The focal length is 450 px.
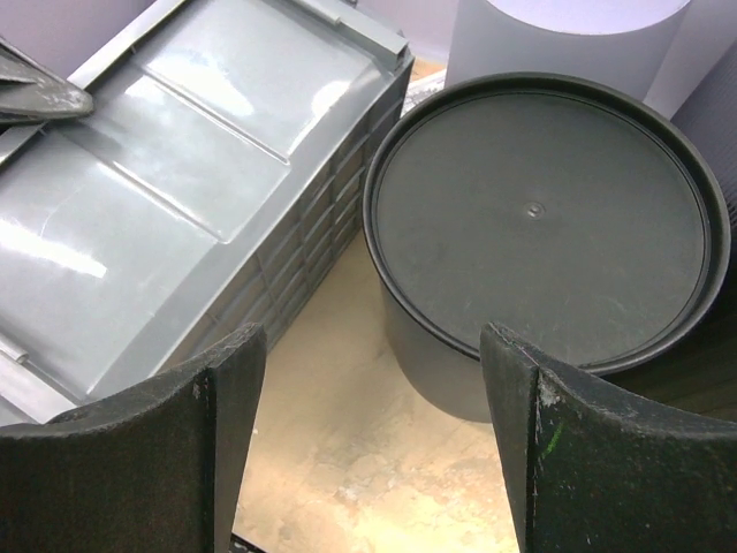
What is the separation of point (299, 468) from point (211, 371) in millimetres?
427

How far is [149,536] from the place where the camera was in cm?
7.6

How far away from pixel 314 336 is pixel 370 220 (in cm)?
27.2

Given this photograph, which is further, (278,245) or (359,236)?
(359,236)

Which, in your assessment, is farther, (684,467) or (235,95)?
(235,95)

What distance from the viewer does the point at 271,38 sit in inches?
13.39

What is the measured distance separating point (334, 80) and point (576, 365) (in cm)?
25.9

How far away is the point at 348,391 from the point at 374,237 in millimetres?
267

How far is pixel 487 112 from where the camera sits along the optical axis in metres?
0.341

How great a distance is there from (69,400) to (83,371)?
0.020m

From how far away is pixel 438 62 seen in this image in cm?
72.0

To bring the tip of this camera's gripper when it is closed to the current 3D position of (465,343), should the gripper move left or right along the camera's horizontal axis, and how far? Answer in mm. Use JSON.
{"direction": "right", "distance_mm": 54}

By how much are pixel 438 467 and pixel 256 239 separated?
1.051 feet

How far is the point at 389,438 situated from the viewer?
49.1cm

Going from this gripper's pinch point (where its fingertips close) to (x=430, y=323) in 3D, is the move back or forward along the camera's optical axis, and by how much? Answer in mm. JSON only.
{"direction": "forward", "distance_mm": 123}

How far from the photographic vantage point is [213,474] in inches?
3.97

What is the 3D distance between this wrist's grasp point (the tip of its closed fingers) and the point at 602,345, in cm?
17.7

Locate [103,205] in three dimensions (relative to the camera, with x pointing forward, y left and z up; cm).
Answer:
(29.1, 17.8, 5.0)

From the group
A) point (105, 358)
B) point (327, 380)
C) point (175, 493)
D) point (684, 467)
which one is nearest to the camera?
point (684, 467)

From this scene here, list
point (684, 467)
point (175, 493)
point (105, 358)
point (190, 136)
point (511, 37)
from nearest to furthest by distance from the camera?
point (684, 467)
point (175, 493)
point (105, 358)
point (190, 136)
point (511, 37)

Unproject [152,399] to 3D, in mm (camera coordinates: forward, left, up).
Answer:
(84, 42, -22)

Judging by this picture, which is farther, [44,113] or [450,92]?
[450,92]

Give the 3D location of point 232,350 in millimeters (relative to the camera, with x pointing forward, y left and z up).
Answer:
(115, 37, -17)

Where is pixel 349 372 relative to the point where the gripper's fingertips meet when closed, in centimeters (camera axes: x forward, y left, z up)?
(37.4, 3.0, -8.8)

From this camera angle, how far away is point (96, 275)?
0.278m

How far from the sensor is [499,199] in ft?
1.017

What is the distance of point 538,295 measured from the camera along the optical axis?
0.280 metres
